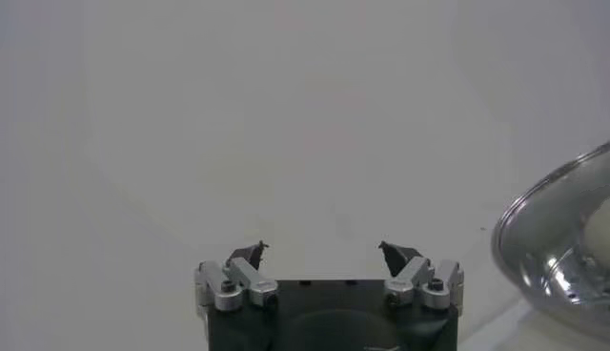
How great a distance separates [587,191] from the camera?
1.000ft

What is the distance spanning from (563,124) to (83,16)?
795mm

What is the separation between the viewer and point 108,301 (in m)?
0.445

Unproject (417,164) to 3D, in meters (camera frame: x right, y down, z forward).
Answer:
(0.185, -0.026, 0.514)

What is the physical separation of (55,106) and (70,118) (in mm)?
25

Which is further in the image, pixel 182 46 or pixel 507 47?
pixel 507 47

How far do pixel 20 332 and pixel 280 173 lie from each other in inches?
16.66

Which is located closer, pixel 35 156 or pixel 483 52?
pixel 35 156

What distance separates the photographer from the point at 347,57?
49.9cm

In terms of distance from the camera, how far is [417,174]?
1.683ft

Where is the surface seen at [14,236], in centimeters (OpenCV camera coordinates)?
(-40.1, 7.6, 43.1)

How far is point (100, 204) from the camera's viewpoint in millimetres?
444

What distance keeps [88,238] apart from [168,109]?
0.216m

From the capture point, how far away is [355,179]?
0.496 metres

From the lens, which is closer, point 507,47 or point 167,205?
point 167,205

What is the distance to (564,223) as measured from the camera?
0.299 metres

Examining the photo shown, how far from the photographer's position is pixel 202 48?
465 mm

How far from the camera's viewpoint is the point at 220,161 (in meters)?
0.466

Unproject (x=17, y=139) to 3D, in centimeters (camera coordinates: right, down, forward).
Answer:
(-39.8, -5.7, 43.1)

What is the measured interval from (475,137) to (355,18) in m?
0.282

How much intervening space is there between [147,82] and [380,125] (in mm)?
358
